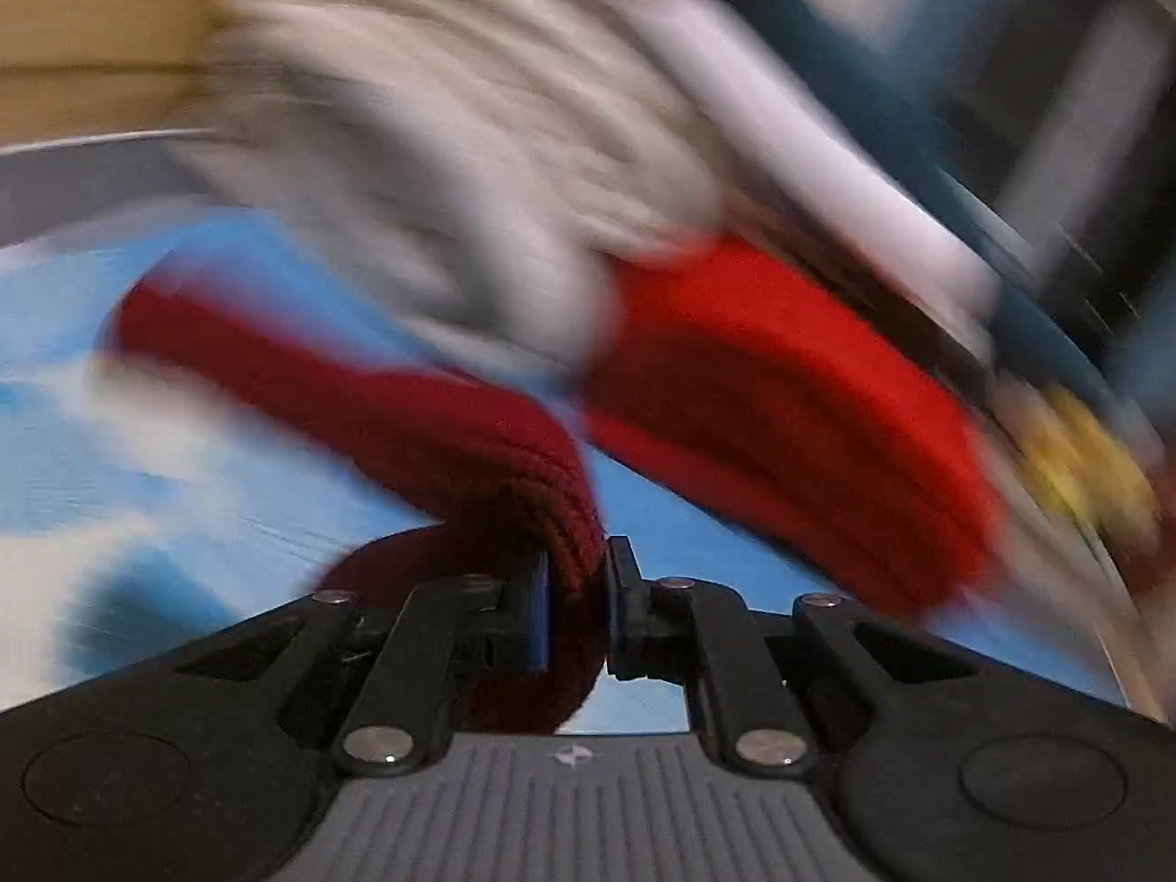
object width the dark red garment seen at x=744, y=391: 256 millimeters
